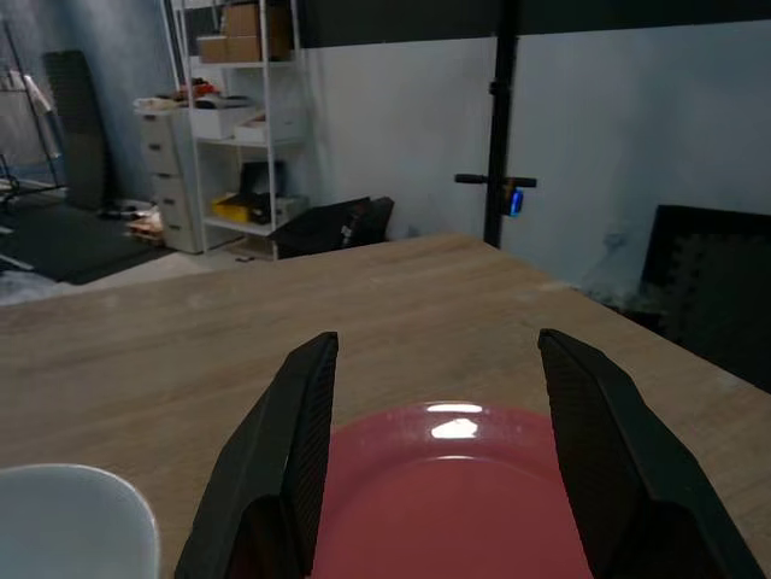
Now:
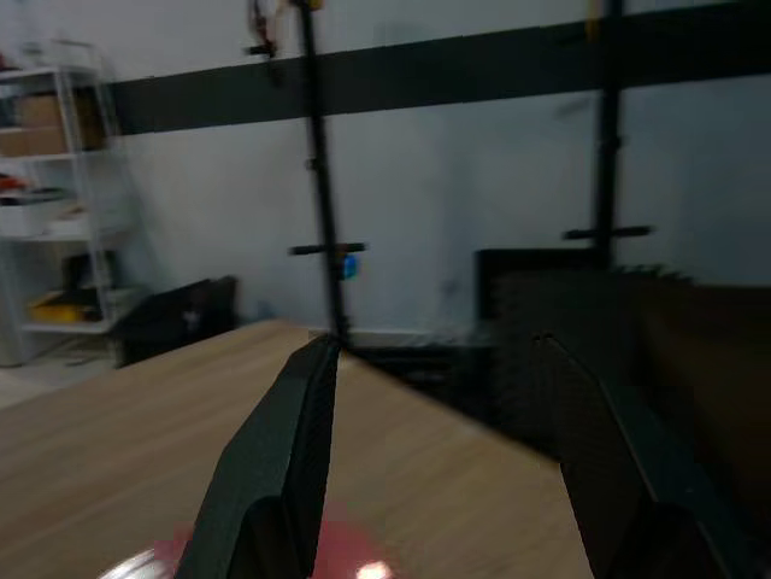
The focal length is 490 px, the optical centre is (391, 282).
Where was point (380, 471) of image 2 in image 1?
hidden
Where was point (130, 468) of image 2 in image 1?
[350, 332]
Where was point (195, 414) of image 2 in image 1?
[403, 298]
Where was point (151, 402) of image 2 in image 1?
[357, 281]
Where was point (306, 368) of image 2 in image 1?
on the gripper
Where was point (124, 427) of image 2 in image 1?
[337, 297]
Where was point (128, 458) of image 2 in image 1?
[346, 323]
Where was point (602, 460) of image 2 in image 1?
on the gripper
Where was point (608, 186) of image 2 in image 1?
out of view
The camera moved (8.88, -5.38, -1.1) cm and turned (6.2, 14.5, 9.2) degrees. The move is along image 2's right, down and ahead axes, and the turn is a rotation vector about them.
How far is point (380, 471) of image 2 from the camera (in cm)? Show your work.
Match in image 1: hidden, so can't triangulate
Depth by eye ≈ 36.4 cm
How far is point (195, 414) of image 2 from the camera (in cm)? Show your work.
Match in image 1: (403, 298)
Lens distortion: small
Without the rotation = (403, 298) rotated by (-6.2, -14.5, -9.2) degrees = (284, 361)
Parallax in x = 284 - 195 = 89 px
Pixels from centre = 284 - 391 = -107 px
Depth = (focal length × move right - pixels from centre × move ahead) / parallax = (490 × 8.88 - (-107) × (-1.1)) / 89 = (4351.2 - 117.7) / 89 = 4233.5 / 89 = 47.6 cm
